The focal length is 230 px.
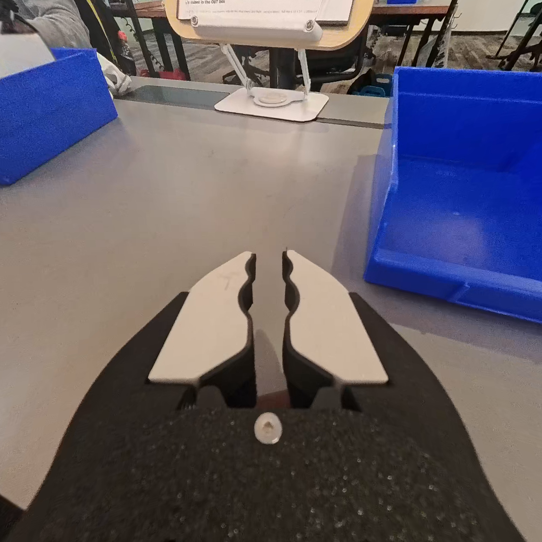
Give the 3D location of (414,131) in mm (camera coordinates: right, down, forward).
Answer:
(208, -202, 329)

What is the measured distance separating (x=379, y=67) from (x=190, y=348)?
4.403 m

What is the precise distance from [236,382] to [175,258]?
194 millimetres

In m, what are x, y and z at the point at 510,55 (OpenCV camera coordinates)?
(3.104, -2.793, 2.950)

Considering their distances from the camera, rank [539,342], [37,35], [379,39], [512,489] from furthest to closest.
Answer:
[379,39], [37,35], [539,342], [512,489]

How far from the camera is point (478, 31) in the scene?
4.143m

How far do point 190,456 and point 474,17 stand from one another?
6.931 metres

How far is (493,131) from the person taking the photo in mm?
302

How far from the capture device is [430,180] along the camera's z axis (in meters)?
0.313

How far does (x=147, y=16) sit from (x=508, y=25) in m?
5.913

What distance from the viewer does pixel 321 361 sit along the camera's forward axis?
0.067m

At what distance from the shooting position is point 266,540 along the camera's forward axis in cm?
3.6

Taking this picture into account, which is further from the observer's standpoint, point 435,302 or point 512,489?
point 435,302

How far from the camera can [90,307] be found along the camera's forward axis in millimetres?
204

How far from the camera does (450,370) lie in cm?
16.6

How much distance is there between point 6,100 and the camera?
0.303m

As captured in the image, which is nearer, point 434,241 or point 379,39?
point 434,241
